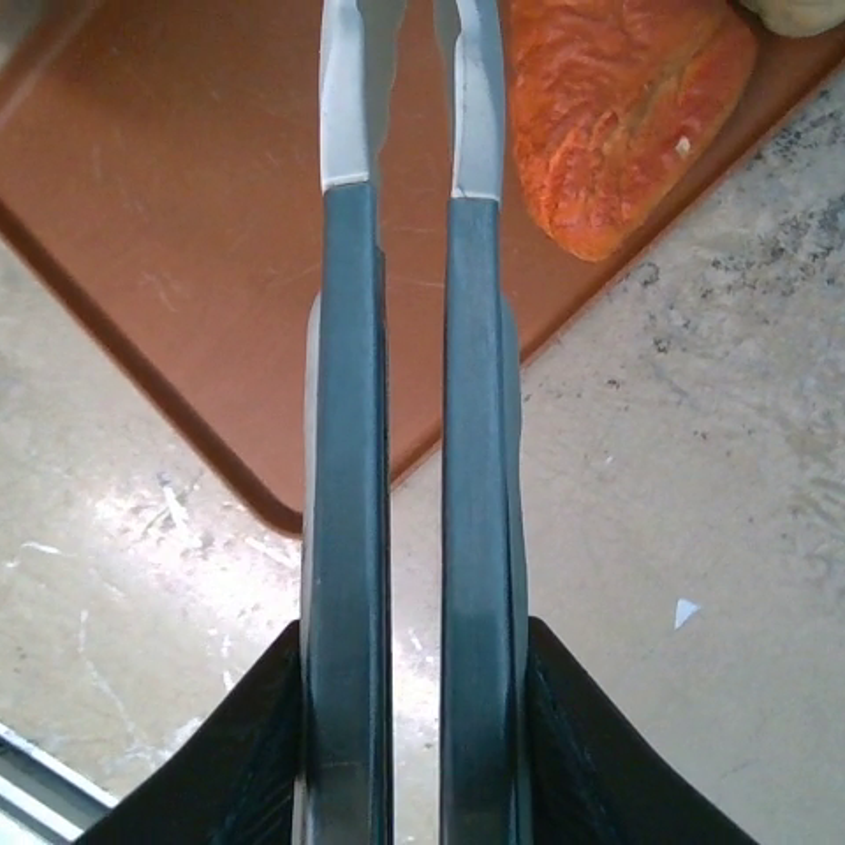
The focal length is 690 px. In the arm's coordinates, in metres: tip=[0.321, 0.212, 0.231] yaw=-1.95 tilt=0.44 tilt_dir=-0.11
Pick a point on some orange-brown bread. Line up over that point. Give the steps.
Orange-brown bread: pixel (625, 87)
Where the gripper would land: (415, 653)
Error right in the picture ≈ 0.056 m
Error up in the picture ≈ 0.145 m
Picture right, in the arm's axes = (cos(yaw), sin(yaw)) = (cos(-1.95), sin(-1.95)) = (-0.370, -0.929)
Picture up, in the arm's axes = (-sin(yaw), cos(yaw)) = (0.929, -0.370)
Move = error right × picture right + error up × picture up = 0.056 × (-0.370, -0.929) + 0.145 × (0.929, -0.370) = (0.114, -0.106) m
Goal = tip + move = (0.321, 0.212) + (0.114, -0.106) = (0.435, 0.106) m
Length of the move = √(0.114² + (-0.106)²) = 0.156 m
Lined up before the move (within 0.02 m)? 0.156 ≥ 0.02, so no
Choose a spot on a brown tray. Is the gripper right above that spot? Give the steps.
Brown tray: pixel (141, 150)
Where the gripper would land: (415, 653)
Error right in the picture ≈ -0.157 m
Error up in the picture ≈ 0.147 m
Picture right, in the arm's axes = (cos(yaw), sin(yaw)) = (cos(-1.95), sin(-1.95)) = (-0.370, -0.929)
Picture up, in the arm's axes = (-sin(yaw), cos(yaw)) = (0.929, -0.370)
Move = error right × picture right + error up × picture up = -0.157 × (-0.370, -0.929) + 0.147 × (0.929, -0.370) = (0.195, 0.091) m
Goal = tip + move = (0.321, 0.212) + (0.195, 0.091) = (0.516, 0.303) m
Length of the move = √(0.195² + 0.091²) = 0.215 m
Lined up (within 0.02 m)? 0.215 ≥ 0.02, so no
